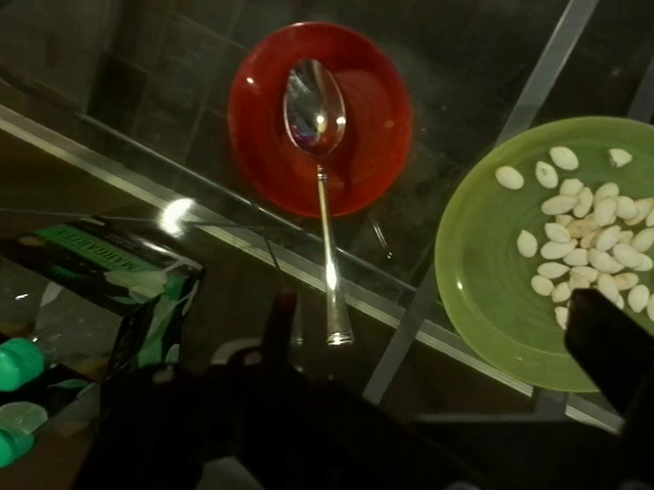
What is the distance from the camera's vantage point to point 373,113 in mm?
341

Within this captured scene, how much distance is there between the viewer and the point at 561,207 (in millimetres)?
330

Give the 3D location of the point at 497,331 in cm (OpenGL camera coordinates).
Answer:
(12.6, -6.3, -36.3)

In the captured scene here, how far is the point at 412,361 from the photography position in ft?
1.355

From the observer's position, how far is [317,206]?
33.7 cm

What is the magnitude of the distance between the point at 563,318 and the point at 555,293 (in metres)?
0.019

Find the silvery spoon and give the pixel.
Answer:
[332,266]

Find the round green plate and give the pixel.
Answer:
[481,258]

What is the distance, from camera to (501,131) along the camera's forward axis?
357 millimetres

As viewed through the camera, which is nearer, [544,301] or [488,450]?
[488,450]

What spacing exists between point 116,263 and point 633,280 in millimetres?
365

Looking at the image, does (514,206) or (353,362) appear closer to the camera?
(514,206)

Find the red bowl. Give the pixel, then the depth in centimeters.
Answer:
[377,150], 33.8 centimeters

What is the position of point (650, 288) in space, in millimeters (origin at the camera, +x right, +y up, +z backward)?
(218, -30, -329)

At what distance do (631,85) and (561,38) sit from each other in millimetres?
54

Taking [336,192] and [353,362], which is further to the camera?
[353,362]

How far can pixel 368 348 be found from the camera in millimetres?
425

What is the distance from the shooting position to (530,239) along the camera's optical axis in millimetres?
342

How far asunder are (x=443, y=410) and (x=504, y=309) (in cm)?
11.3

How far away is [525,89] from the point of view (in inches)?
13.36
